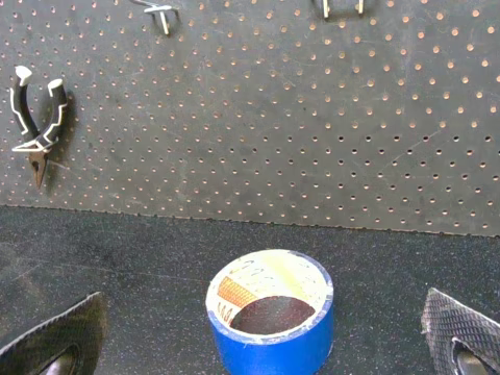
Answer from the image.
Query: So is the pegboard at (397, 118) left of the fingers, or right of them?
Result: Right
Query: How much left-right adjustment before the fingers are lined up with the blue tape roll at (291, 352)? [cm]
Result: 1.2 centimetres right
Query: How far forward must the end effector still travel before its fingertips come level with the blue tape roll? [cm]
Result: 5.7 centimetres
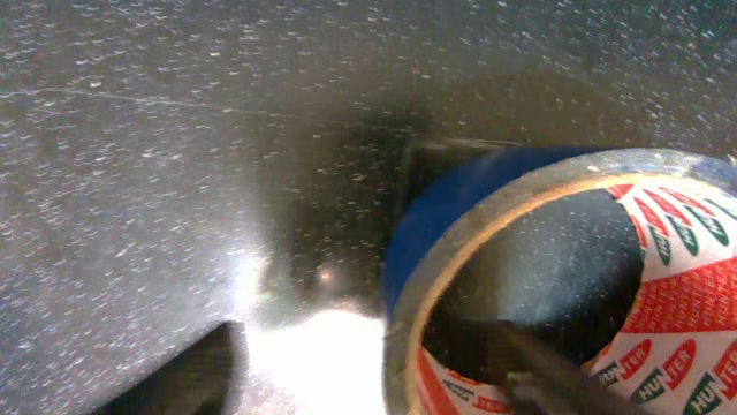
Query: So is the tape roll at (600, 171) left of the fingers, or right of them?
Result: Right
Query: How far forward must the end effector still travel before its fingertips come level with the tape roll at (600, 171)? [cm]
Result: 1.1 centimetres
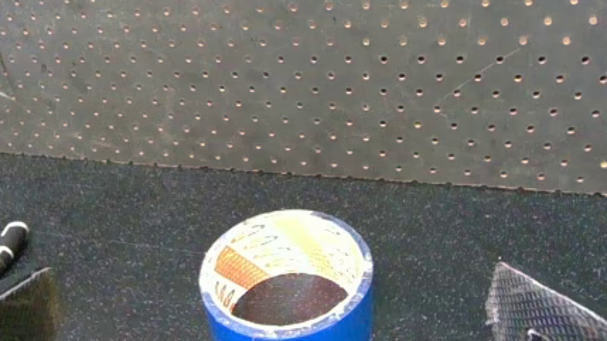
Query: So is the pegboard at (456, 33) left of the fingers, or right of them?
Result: Right
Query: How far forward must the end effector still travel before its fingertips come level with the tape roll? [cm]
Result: 13.3 centimetres
